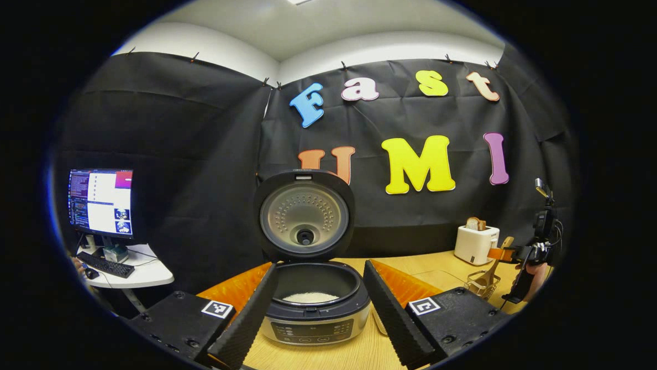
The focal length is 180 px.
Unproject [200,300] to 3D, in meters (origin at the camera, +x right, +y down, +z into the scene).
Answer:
(-0.069, 0.070, 0.056)

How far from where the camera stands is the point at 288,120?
1.022 m

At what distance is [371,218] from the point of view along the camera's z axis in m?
0.766

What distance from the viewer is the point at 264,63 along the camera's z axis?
136.3 cm

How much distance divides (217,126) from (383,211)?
0.994 m

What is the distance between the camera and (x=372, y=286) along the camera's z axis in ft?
0.378

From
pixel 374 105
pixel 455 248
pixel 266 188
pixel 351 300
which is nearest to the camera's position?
pixel 351 300

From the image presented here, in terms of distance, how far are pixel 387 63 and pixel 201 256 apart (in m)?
1.611

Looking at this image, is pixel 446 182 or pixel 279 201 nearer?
pixel 279 201

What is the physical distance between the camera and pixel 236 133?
35.17 inches

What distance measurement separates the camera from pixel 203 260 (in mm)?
660

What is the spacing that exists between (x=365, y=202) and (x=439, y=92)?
0.767 m

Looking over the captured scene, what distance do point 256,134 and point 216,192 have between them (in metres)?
0.484

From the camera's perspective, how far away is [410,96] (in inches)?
28.70

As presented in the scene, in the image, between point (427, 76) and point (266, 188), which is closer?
point (266, 188)

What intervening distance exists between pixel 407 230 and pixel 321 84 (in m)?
1.064

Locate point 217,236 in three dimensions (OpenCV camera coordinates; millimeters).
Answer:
(-575, 305, 752)

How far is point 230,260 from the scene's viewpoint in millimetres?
778

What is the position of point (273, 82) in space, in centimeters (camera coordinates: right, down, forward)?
(-41.1, -90.2, 110.2)

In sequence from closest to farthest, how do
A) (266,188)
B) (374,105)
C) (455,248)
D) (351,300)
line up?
(351,300) → (266,188) → (455,248) → (374,105)

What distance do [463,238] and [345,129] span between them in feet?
2.675

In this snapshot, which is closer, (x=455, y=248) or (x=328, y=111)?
(x=455, y=248)

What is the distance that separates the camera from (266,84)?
1.051 metres
